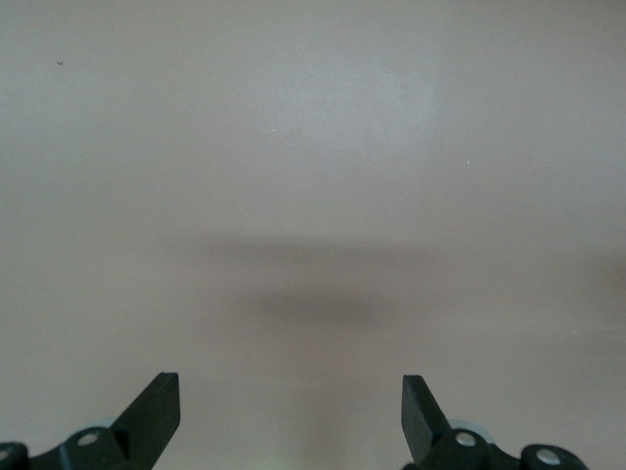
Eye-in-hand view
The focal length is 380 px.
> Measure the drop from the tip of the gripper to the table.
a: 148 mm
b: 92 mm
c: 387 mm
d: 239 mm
c
